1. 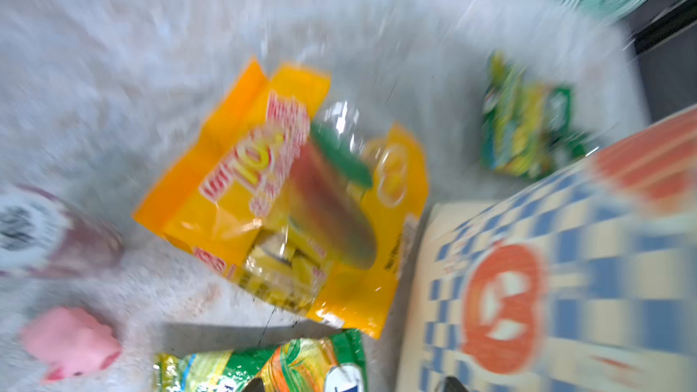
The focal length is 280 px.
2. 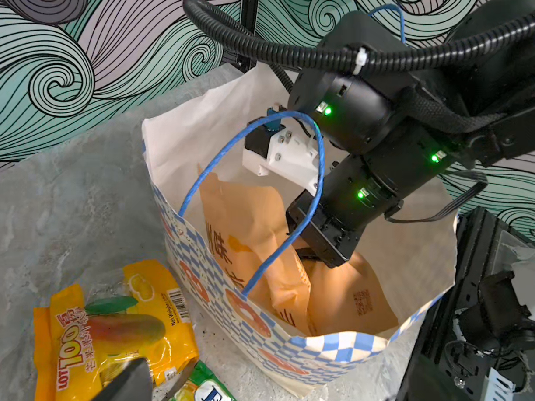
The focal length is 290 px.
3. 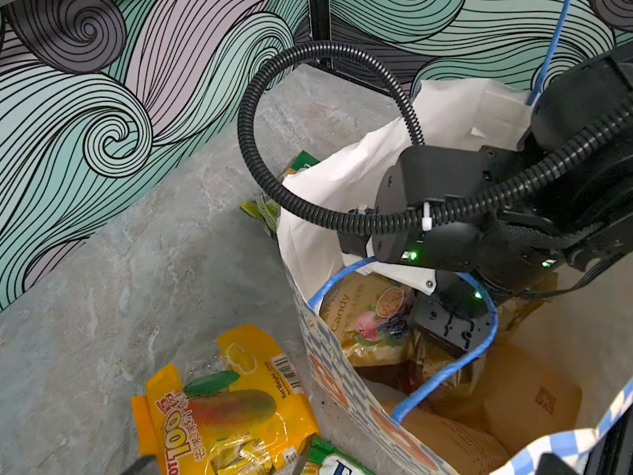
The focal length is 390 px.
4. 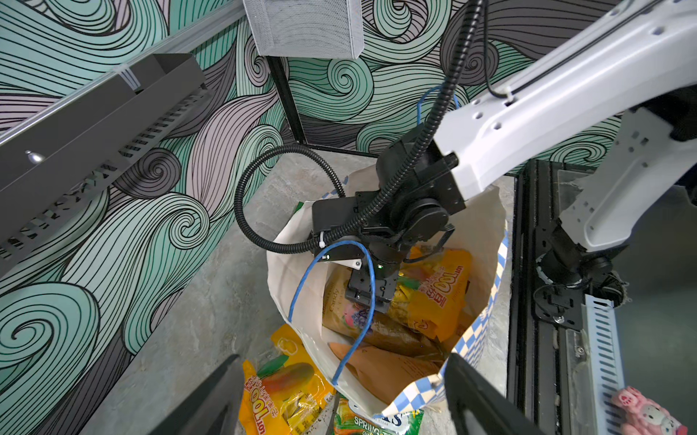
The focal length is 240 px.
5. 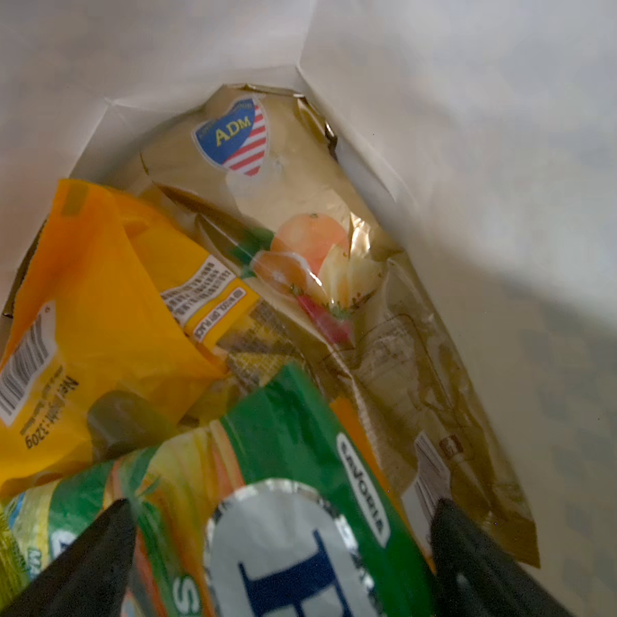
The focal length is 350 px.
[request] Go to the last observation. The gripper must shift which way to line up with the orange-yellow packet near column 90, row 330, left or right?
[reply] Left.
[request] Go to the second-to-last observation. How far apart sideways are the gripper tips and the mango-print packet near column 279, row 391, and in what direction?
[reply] Left: 3.9 in.
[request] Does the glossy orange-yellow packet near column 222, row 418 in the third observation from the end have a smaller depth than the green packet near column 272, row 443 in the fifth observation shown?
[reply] Nope.
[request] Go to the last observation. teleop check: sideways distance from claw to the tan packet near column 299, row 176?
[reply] Right: 0.4 in.
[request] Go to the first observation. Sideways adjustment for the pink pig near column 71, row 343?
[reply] Left: 6.1 in.
